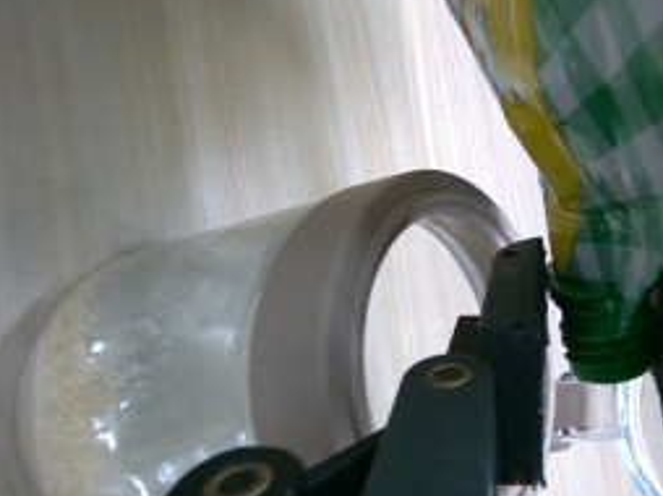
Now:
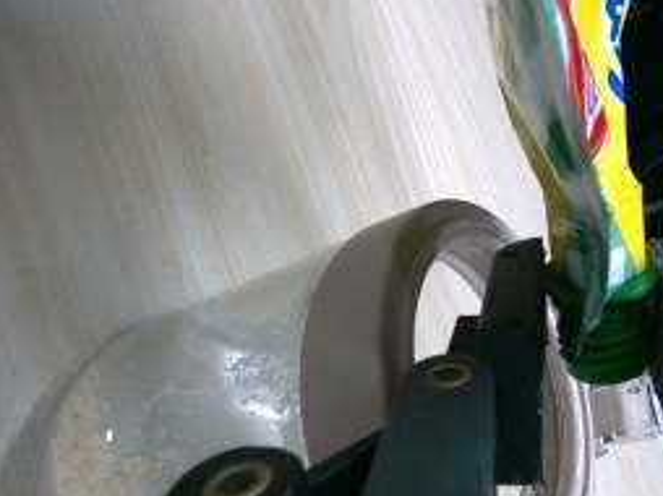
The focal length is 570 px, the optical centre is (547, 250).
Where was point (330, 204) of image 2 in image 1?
[349, 165]
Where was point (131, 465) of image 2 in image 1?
[110, 378]
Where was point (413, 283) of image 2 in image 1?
[381, 243]
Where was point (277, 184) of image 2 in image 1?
[300, 138]
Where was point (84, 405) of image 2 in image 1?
[78, 314]
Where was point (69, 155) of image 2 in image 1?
[102, 80]
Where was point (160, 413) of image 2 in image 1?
[148, 334]
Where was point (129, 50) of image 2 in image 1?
out of view
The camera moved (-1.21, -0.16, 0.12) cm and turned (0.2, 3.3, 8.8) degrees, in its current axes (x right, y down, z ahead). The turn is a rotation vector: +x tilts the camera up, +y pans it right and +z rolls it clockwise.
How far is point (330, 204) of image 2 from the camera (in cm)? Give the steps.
Match in image 1: (349, 165)
Lens distortion: small
Without the rotation = (349, 165) rotated by (-0.2, -3.3, -8.8) degrees = (301, 200)
Shift in x = 301 - 330 = -29 px
Pixels from centre = 301 - 547 = -246 px
Depth = (focal length · move right - pixels from centre · move ahead) / shift = (570 · (-1.21) - (-246) · 0.12) / (-29) = (-689.7 - (-29.52)) / (-29) = -660.18 / (-29) = 22.8 cm
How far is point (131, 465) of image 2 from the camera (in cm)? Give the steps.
Match in image 1: (110, 378)
Lens distortion: small
Without the rotation = (110, 378) rotated by (-0.2, -3.3, -8.8) degrees = (82, 457)
Shift in x = 82 - 131 = -49 px
Pixels from centre = 82 - 547 = -465 px
Depth = (focal length · move right - pixels from centre · move ahead) / shift = (570 · (-1.21) - (-465) · 0.12) / (-49) = (-689.7 - (-55.8)) / (-49) = -633.9 / (-49) = 12.9 cm
